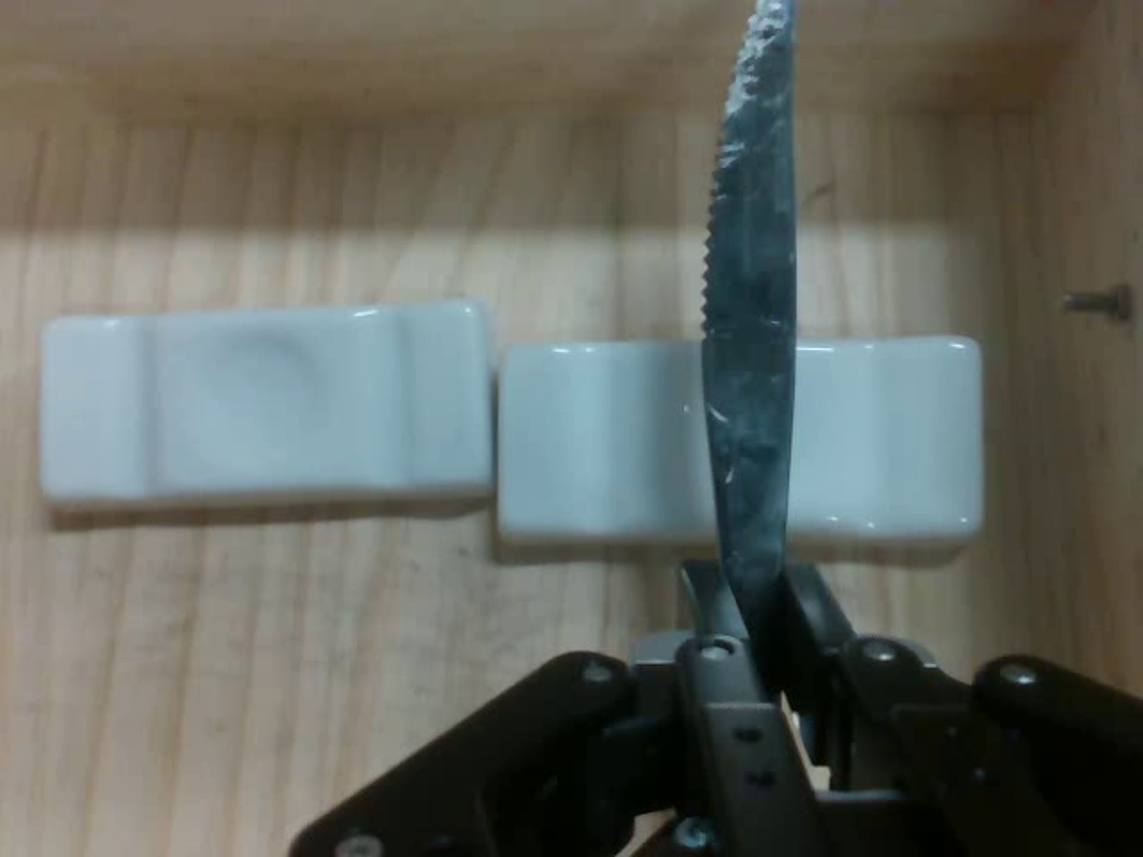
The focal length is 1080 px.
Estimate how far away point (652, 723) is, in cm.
13.2
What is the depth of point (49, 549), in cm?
26.5
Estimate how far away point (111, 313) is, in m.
0.28
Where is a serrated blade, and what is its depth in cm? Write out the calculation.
Location: (752, 272)
Edges: (706, 336), (794, 338)
Size in pixels = √((794 - 706)² + (338 - 336)²) = 88 px
Actual size ≈ 1.4 cm
Depth = focal length · actual size / size in pixels = 1080 · 1.4 / 88 = 17.2 cm
